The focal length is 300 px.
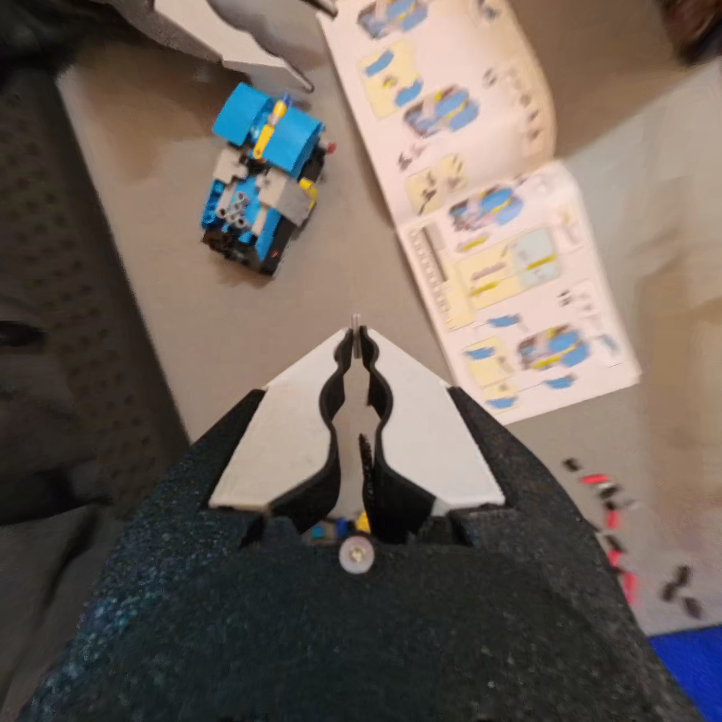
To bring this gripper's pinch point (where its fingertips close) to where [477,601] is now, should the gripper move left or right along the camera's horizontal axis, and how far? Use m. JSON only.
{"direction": "right", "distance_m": 0.018}

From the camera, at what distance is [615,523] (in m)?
0.25

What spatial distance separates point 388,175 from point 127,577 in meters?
0.26

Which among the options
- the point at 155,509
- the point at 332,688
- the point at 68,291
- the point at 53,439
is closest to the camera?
the point at 332,688

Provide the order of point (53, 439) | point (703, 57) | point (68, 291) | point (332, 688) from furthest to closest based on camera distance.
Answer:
1. point (53, 439)
2. point (68, 291)
3. point (703, 57)
4. point (332, 688)

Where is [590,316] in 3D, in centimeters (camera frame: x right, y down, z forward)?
(17.9, -3.5, 23.5)

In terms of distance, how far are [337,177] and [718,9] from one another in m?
0.25

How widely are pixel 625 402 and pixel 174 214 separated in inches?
16.54

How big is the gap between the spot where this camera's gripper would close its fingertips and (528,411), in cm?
17.9

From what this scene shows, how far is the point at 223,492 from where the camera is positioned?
6.5 cm

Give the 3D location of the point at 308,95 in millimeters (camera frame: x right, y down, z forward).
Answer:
(-43, -221, 252)

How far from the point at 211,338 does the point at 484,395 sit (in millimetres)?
254

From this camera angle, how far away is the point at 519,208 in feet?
0.74

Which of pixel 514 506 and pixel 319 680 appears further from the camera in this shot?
pixel 514 506

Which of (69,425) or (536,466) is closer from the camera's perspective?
(536,466)

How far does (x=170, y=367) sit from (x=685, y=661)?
0.49 metres

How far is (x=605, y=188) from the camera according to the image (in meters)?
0.23

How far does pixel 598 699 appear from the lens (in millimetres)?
38

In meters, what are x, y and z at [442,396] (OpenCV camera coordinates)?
(0.025, 0.011, 0.092)

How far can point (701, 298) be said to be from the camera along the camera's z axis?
0.23m

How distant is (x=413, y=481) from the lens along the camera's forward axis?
68 mm

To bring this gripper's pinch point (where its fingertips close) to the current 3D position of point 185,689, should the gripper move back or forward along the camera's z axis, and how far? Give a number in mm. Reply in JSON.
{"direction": "back", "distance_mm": 114}

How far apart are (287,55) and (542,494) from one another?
353mm

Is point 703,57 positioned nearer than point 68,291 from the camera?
Yes

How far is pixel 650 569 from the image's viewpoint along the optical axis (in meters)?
0.25

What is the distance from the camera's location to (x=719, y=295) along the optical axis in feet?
0.73

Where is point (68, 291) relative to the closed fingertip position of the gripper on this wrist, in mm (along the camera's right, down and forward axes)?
(-271, -49, 130)
